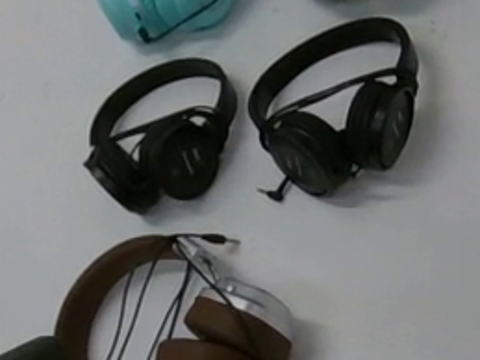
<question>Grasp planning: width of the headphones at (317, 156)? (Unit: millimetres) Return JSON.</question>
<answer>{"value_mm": 130}</answer>
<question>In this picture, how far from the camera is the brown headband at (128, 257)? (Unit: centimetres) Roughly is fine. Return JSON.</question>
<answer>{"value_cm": 62}</answer>
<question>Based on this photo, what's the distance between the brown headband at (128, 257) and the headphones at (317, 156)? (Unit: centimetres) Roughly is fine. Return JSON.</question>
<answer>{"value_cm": 19}</answer>
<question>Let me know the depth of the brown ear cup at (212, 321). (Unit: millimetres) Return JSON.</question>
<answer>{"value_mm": 506}</answer>
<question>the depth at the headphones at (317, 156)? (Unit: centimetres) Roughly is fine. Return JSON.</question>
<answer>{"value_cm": 55}</answer>
